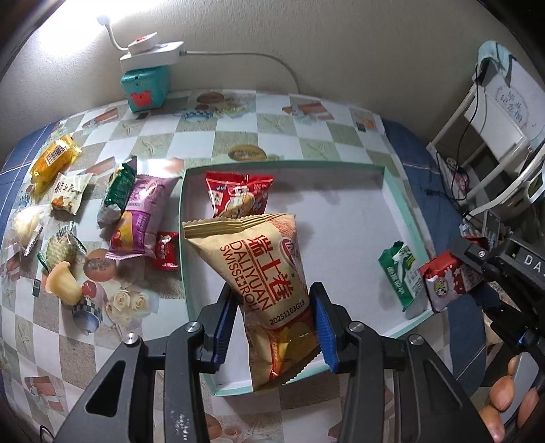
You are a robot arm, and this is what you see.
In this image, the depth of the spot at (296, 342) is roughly 9 cm.
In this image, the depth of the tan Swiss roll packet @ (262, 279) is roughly 9 cm.
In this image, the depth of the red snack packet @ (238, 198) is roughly 20 cm.
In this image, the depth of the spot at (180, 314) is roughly 18 cm.
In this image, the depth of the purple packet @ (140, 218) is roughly 17 cm.
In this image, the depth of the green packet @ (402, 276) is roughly 21 cm.
